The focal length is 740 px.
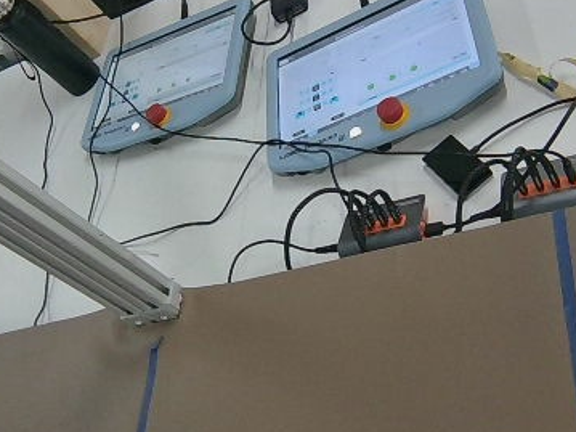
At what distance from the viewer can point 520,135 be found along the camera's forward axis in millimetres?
765

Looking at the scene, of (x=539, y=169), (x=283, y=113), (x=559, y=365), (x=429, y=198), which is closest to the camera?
(x=559, y=365)

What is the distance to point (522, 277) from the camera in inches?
22.63

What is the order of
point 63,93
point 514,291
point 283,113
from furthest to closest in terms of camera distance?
point 63,93 > point 283,113 > point 514,291

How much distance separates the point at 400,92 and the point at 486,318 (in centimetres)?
35.1

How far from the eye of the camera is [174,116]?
106.2 cm

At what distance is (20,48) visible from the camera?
3.989 ft

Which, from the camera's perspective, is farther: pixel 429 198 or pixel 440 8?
pixel 440 8

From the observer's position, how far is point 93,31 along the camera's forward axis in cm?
131.2

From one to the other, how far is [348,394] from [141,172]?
0.59m

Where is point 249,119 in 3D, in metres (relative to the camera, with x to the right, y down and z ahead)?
(-0.053, -0.133, 1.016)

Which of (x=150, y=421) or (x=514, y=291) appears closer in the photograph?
(x=514, y=291)

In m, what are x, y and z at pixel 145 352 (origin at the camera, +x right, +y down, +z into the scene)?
(-0.143, 0.136, 0.747)

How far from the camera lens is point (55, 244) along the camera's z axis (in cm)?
63.3

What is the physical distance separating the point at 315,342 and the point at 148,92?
0.62m

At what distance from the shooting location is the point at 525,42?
2.700ft

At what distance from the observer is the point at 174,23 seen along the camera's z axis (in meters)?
1.23

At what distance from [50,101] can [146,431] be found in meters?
0.82

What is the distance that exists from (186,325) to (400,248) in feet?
0.76

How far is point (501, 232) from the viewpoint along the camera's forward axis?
60.3 cm

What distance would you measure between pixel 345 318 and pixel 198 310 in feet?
0.55

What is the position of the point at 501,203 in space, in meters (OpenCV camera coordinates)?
(0.187, -0.011, 0.651)
